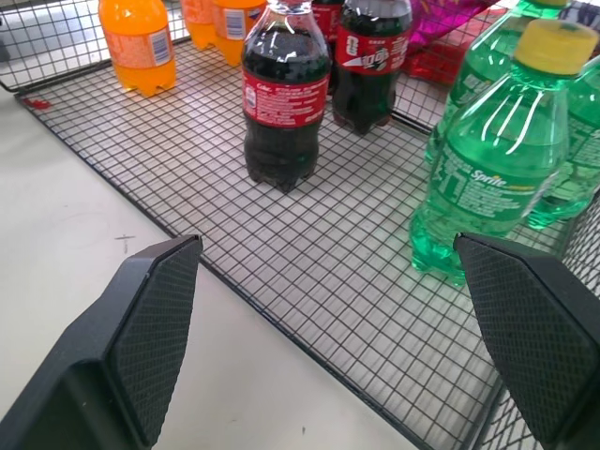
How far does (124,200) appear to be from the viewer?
299 millimetres

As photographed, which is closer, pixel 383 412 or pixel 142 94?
pixel 383 412

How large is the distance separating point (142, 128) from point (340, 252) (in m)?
0.233

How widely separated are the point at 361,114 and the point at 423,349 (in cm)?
22.5

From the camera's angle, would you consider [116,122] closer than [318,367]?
No

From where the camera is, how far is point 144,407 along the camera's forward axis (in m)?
0.065

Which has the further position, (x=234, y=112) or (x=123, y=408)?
(x=234, y=112)

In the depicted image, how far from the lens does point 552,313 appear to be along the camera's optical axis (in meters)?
0.065

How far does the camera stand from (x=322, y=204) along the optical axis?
1.029 ft

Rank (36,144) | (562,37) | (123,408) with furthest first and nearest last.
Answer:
1. (36,144)
2. (562,37)
3. (123,408)

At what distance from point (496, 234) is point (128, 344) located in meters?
0.225

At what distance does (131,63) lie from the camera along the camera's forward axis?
0.359 metres

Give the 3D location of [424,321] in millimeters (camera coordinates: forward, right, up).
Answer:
(246, 86, -65)

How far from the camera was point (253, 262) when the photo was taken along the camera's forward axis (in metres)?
0.269

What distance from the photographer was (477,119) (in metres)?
0.188

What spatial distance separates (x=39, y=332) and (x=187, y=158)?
181 mm

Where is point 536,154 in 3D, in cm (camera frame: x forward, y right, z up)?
(18.5, 12.2, 3.5)

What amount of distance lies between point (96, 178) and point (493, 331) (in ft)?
1.048

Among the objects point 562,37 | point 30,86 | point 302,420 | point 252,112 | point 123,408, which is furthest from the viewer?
point 30,86

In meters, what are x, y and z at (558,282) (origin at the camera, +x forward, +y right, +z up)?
(0.069, 0.049, -0.011)

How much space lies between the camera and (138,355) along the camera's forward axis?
63mm

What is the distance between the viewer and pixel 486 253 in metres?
0.088

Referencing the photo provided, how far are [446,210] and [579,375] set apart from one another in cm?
17.0
